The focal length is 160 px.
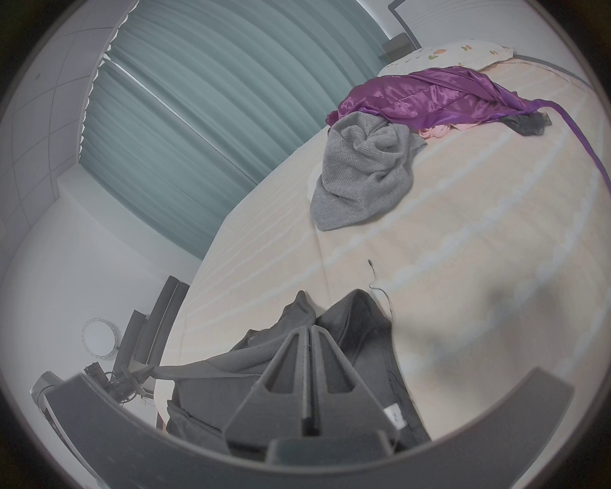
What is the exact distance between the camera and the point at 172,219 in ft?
5.879

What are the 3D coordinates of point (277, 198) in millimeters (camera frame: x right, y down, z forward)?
(-98, -165, 581)

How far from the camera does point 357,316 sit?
0.139m

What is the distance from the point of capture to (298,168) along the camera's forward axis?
66.2 cm

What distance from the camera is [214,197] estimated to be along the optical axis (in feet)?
5.283

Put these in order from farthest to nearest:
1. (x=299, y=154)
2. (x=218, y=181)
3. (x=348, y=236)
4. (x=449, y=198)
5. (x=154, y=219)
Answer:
1. (x=154, y=219)
2. (x=218, y=181)
3. (x=299, y=154)
4. (x=348, y=236)
5. (x=449, y=198)

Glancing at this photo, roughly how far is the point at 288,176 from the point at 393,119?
21.24 inches

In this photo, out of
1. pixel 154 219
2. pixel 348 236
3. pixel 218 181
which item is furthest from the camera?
pixel 154 219

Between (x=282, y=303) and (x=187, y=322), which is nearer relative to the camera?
(x=282, y=303)

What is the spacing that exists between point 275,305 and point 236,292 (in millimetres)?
176

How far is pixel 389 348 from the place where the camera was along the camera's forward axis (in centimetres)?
11.4

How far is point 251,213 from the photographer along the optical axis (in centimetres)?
74.7

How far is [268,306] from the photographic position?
10.41 inches

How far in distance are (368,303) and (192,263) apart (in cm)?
274.5

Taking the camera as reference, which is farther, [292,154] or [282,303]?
[292,154]

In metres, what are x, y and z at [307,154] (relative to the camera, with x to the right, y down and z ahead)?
(0.011, -0.415, 0.708)

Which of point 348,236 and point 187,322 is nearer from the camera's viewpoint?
point 348,236

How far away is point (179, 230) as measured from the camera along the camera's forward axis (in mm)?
1931

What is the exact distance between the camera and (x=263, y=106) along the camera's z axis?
3.403ft

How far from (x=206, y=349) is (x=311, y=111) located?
1.524 m

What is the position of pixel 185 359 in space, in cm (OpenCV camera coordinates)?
(-37.5, 36.0, 37.9)

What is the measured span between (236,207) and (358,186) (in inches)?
51.85

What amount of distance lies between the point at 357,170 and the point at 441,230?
14.0cm
